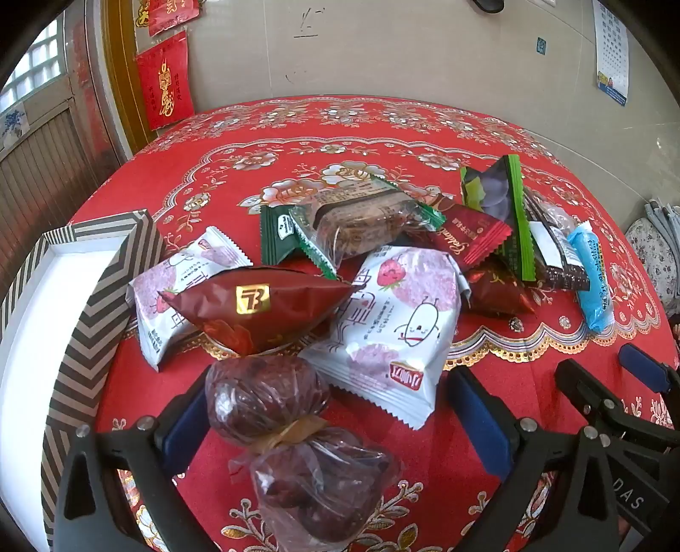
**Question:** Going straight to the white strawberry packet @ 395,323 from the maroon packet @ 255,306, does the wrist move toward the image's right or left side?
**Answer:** right

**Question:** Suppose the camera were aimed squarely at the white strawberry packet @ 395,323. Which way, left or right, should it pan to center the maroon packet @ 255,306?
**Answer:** left

